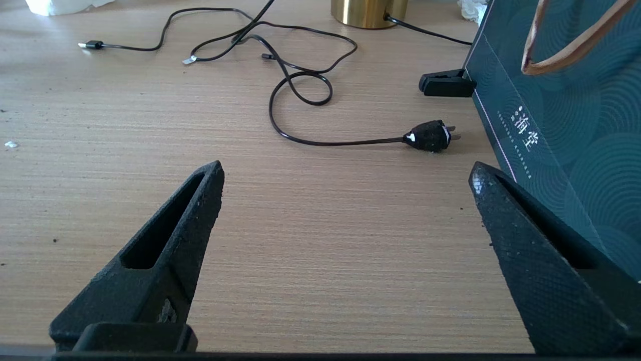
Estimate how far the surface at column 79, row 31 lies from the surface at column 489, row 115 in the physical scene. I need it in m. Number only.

0.595

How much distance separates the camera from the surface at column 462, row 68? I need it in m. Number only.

0.420

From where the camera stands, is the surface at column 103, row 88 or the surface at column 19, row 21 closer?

surface at column 103, row 88

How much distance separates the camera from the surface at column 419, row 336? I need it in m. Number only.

0.234

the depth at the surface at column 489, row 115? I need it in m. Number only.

0.375

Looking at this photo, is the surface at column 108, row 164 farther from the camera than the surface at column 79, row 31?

no

